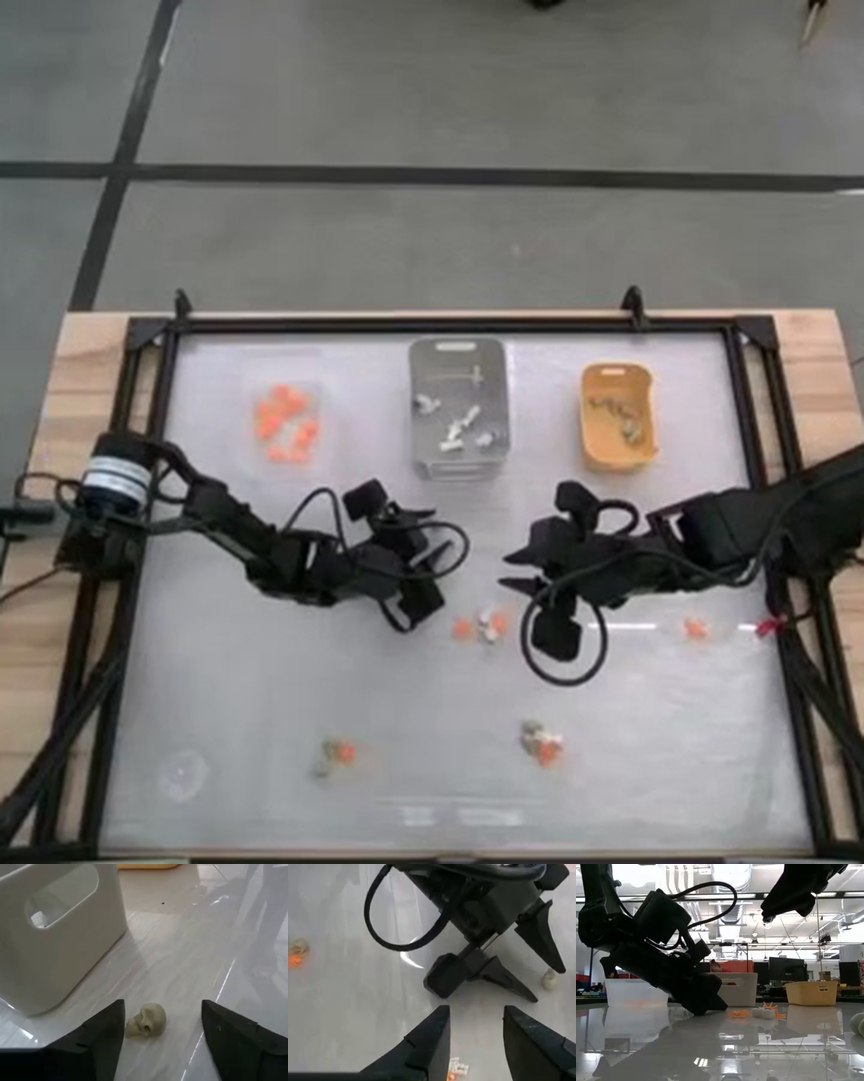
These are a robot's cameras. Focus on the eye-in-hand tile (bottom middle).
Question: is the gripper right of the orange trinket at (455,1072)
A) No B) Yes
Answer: B) Yes

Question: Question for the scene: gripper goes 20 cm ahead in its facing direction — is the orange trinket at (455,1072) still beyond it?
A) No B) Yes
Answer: A) No

